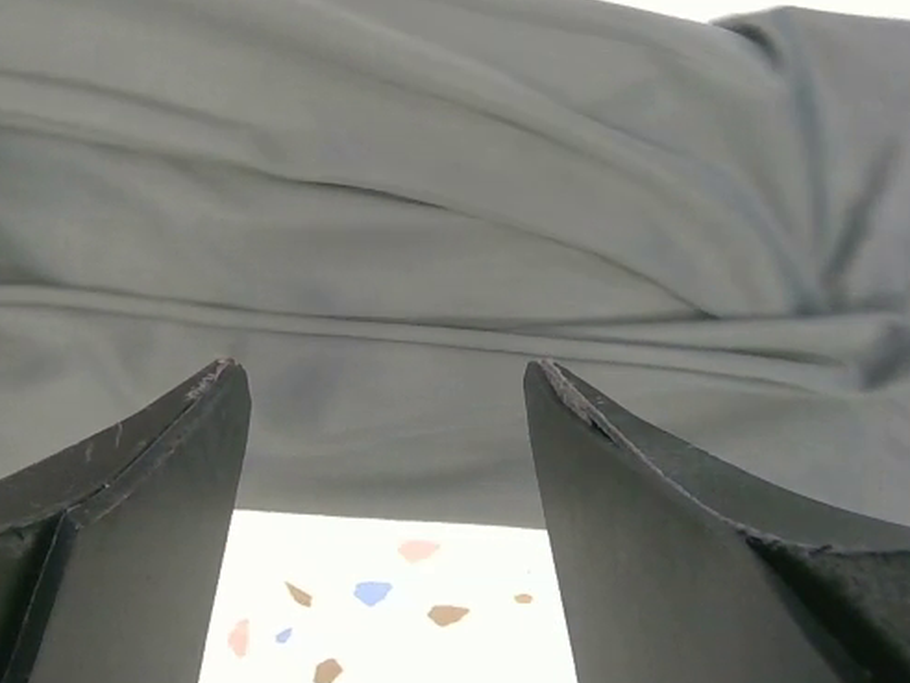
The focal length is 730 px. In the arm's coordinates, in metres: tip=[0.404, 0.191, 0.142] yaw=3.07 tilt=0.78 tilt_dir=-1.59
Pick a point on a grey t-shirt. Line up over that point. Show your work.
Grey t-shirt: at (130, 147)
Going straight down, the gripper lands at: (401, 305)
Error right in the image ≈ -0.097 m
Error up in the image ≈ 0.058 m
Image right, in the arm's axes = (cos(yaw), sin(yaw)) = (cos(3.07), sin(3.07)) = (-0.997, 0.072)
Image up, in the arm's axes = (-sin(yaw), cos(yaw)) = (-0.072, -0.997)
Move = error right × image right + error up × image up = -0.097 × (-0.997, 0.072) + 0.058 × (-0.072, -0.997) = (0.093, -0.065) m
Target = tip + move = (0.404, 0.191) + (0.093, -0.065) = (0.497, 0.126) m
Length of the move = √(0.093² + (-0.065)²) = 0.113 m
Lined up before moving (within 0.02 m)? 0.113 ≥ 0.02, so no
